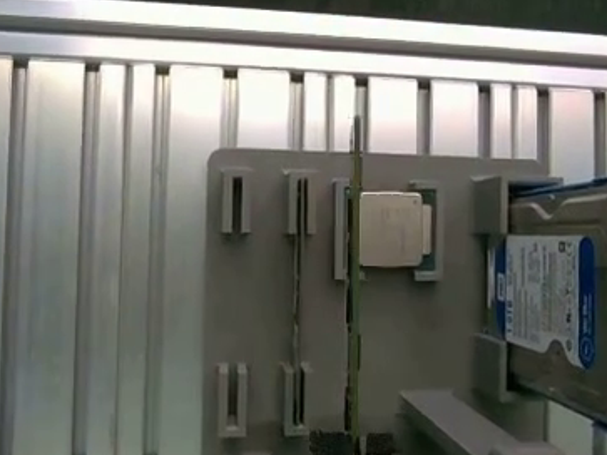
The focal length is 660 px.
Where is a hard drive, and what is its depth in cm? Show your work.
Position in the image: (592, 290)
Endpoints: (596, 184), (596, 420)
Size in pixels = 420 - 184 = 236 px
True size ≈ 10.3 cm
Distance = focal length * true size / size in pixels = 660 * 10.3 / 236 = 28.8 cm
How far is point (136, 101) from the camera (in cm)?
38.3
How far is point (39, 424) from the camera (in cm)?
36.5
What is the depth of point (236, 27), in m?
0.39
